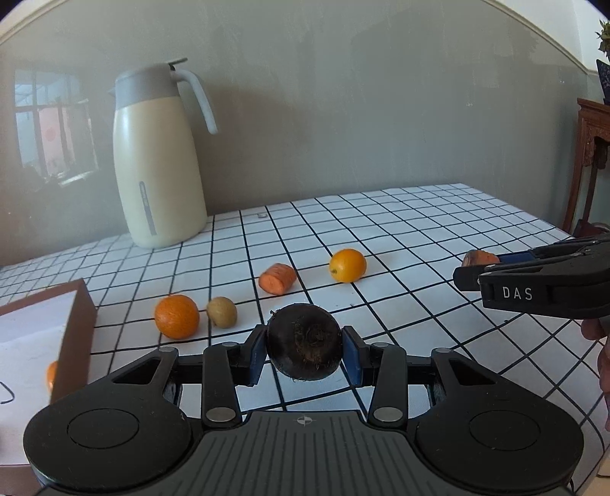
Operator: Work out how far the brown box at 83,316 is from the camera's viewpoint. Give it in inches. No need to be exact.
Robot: That's 8 inches.
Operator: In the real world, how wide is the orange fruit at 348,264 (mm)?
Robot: Something like 37 millimeters.
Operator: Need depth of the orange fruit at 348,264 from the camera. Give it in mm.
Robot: It's about 267 millimeters away.
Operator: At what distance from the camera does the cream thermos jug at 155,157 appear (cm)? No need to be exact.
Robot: 33 centimeters or so.
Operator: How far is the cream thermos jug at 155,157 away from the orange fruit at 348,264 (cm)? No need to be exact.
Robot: About 29 centimeters apart.
